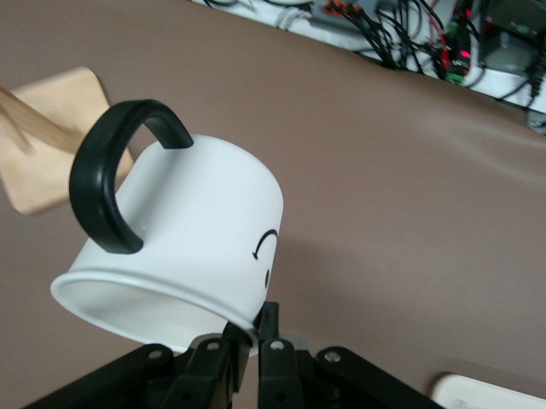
Give me the depth of the spot at (227, 381). Answer in millimetres.
=> It's about 110 mm away.
Has the spot at (348, 286) got more than 200 mm of space between it and the camera? (Y/N)
=> Y.
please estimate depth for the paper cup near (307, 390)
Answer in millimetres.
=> No paper cup in view, so I can't say.
Find the cup. Give the pixel, then the depth in millimetres.
=> (205, 230), 129 mm
